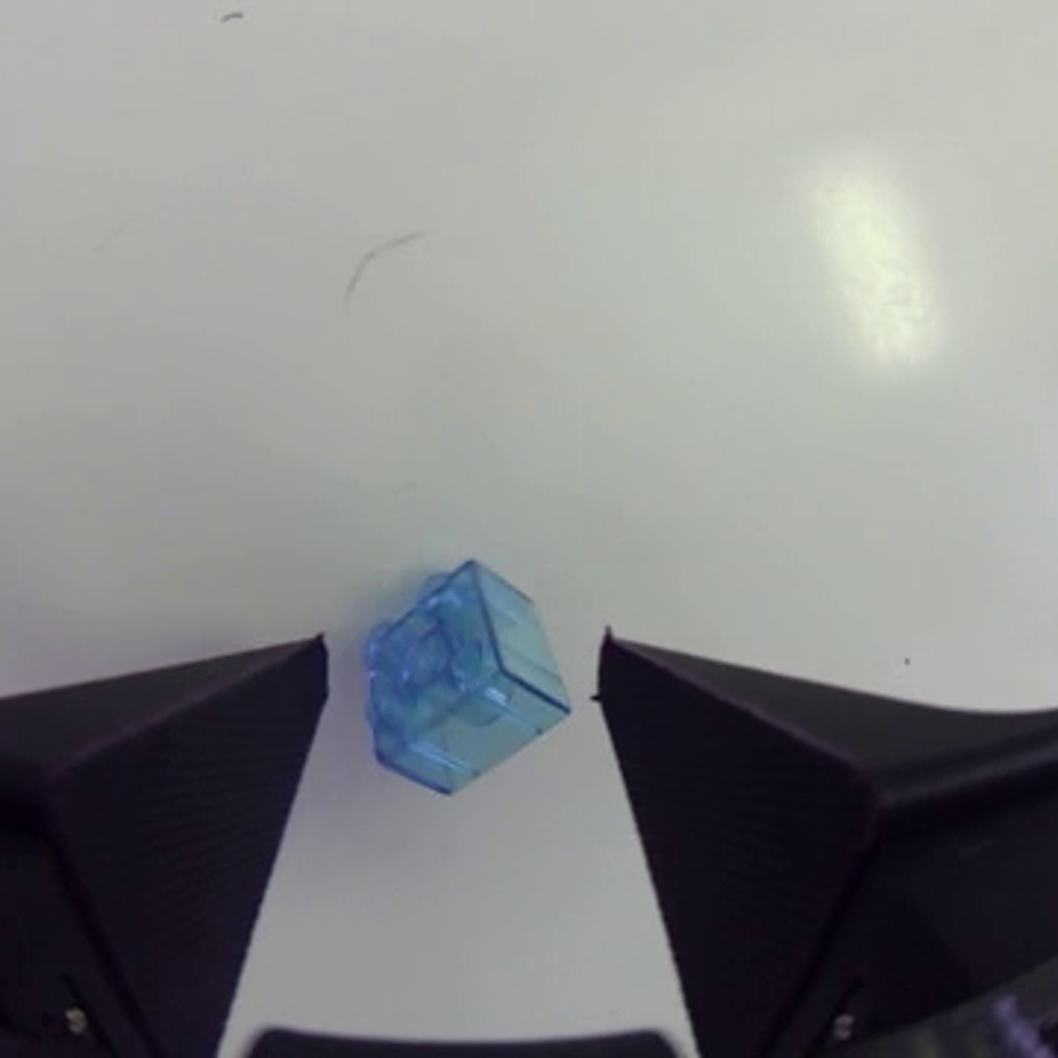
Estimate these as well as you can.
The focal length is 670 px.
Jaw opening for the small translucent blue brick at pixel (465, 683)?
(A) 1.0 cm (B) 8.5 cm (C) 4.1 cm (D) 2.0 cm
C
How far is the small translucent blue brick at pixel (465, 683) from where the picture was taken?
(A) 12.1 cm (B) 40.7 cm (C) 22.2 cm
A
